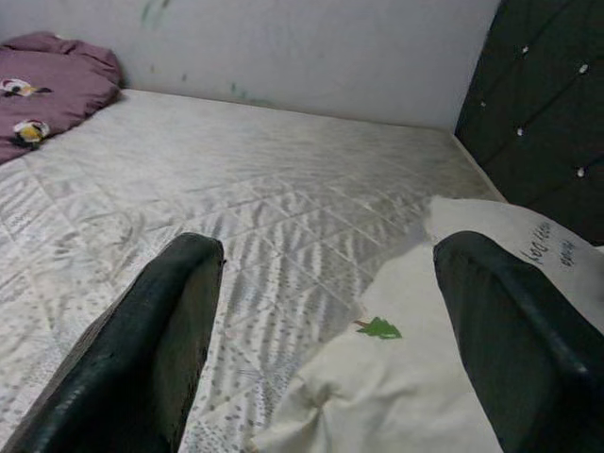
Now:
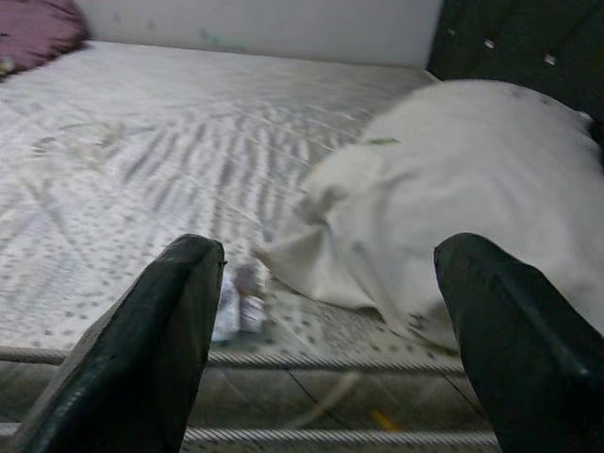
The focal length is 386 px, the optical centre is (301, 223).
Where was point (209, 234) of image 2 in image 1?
[209, 388]
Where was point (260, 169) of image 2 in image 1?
[270, 288]
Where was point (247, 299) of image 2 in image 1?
out of view
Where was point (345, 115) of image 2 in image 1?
[365, 204]
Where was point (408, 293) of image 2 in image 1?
out of view
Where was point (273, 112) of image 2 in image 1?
[292, 199]
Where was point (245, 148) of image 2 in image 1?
[259, 255]
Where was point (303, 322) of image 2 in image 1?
out of view
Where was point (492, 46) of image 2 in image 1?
[523, 135]
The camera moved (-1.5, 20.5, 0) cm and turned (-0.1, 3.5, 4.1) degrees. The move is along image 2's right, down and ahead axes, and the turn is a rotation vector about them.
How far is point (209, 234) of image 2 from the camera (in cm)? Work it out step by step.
In image 1: (209, 388)
Lens distortion: small
Corrected for the turn = (209, 388) rotated by (0.1, -3.5, -4.1) degrees = (196, 397)
Parallax in y = 397 - 234 = 163 px
Pixels from centre = 397 - 223 = 174 px
Depth = (focal length * move down - pixels from centre * move ahead) / parallax = (386 * 20.5 - 174 * 0) / 163 = (7913 - 0) / 163 = 7913 / 163 = 48.5 cm
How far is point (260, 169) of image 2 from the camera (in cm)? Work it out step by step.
In image 1: (270, 288)
Lens distortion: small
Corrected for the turn = (270, 288) rotated by (0.1, -3.5, -4.1) degrees = (251, 291)
Parallax in y = 291 - 169 = 122 px
Pixels from centre = 291 - 223 = 68 px
Depth = (focal length * move down - pixels from centre * move ahead) / parallax = (386 * 20.5 - 68 * 0) / 122 = (7913 - 0) / 122 = 7913 / 122 = 64.9 cm
